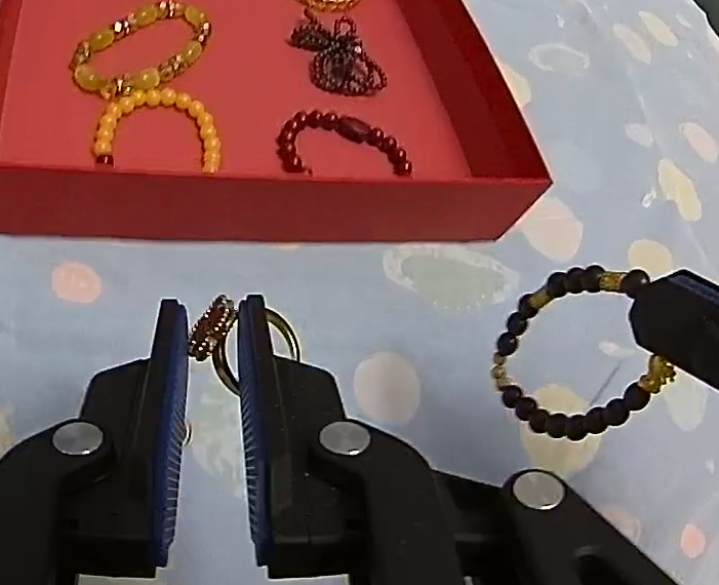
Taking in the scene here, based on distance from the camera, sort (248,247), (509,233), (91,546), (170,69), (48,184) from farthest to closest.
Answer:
1. (509,233)
2. (170,69)
3. (248,247)
4. (48,184)
5. (91,546)

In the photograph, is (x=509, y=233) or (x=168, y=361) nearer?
(x=168, y=361)

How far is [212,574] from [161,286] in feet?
0.361

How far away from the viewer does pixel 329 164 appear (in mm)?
294

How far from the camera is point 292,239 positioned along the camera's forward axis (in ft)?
0.858

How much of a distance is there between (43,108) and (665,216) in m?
0.376

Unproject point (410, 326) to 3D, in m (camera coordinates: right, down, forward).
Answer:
(0.022, 0.015, 0.273)

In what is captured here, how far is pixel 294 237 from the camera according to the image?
0.260 meters

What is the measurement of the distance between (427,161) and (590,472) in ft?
0.576

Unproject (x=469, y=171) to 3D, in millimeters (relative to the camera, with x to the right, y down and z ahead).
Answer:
(59, -61, 329)

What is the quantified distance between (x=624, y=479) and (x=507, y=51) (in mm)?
284

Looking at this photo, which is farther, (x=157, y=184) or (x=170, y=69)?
(x=170, y=69)

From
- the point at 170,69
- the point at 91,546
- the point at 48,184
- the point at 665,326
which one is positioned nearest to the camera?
the point at 91,546

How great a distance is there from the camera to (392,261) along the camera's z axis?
284mm

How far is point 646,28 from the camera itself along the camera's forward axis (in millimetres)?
535

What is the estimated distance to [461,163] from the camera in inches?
12.97

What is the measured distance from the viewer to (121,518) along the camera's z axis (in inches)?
2.88

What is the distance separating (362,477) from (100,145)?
0.214 metres

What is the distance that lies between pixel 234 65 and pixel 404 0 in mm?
138

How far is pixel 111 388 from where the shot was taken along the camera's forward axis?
9.4 cm

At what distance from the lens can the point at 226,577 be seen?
0.198 metres

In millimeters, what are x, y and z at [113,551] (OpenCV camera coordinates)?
(-28, 34, 71)

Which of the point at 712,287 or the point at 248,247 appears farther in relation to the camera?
the point at 248,247
